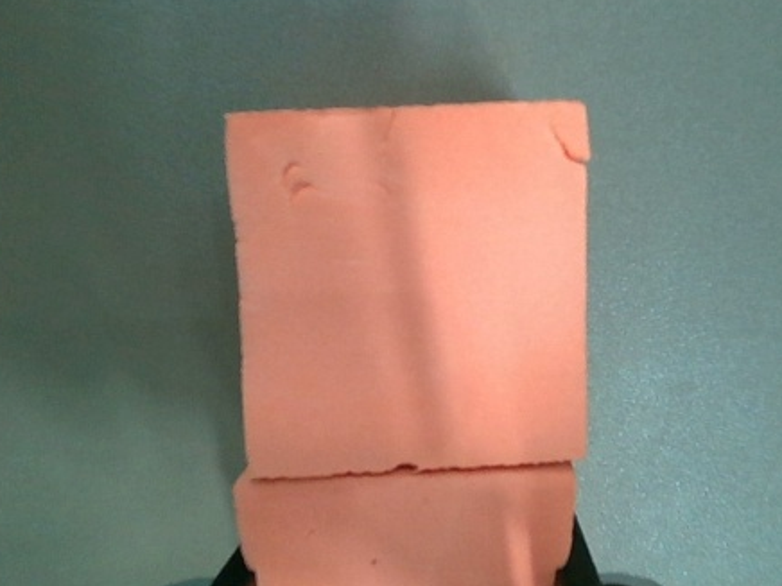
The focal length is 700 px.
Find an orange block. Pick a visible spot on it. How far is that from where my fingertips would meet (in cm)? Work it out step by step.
Where the fingertips would meet: at (419, 533), depth ≈ 16.4 cm
Orange block: at (411, 237), depth ≈ 11.4 cm
Forward = object depth - fingertip depth = 11.4 - 16.4 = -5.0 cm
Right of the fingertips ≈ 0.2 cm
Down from the fingertips ≈ -6.7 cm
Total distance = √(forward² + right² + down²) = √((-5.0)² + 0.2² + (-6.7)²) = 8.4 cm
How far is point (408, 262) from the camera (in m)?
0.114
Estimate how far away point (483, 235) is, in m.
0.114
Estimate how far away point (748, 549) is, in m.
0.187
